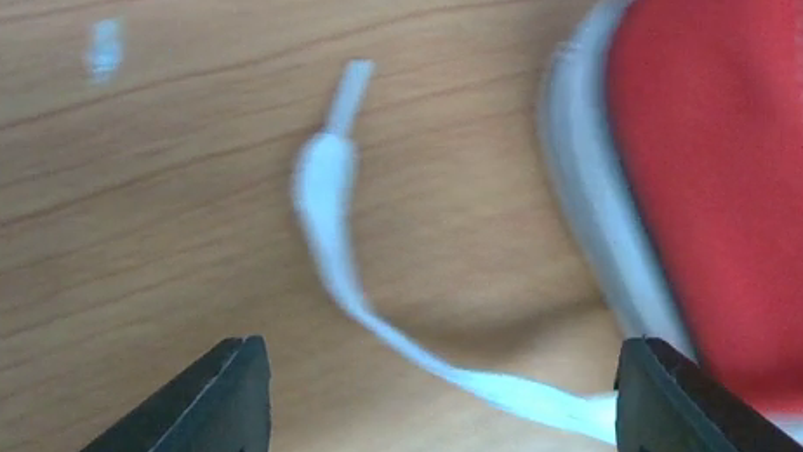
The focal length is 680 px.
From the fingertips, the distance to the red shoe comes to 0.068 meters.
